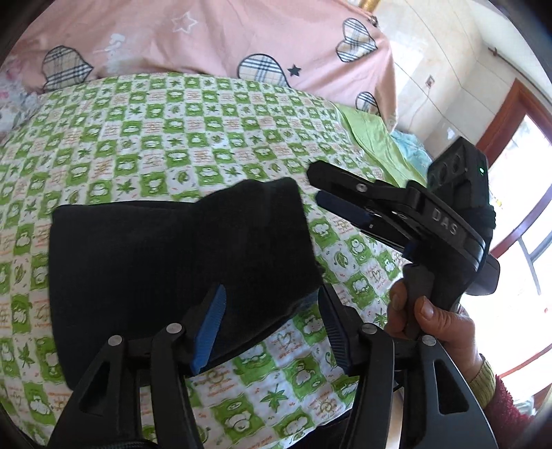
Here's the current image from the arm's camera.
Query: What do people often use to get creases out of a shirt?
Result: An iron
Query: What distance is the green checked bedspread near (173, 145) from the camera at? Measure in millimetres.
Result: 301 mm
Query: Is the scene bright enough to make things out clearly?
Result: Yes, it is brightly lit, and the right side looks quite washed out.
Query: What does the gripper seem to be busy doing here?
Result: Handling or folding a dark garment
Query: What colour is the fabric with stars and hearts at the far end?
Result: It is a pale pink.
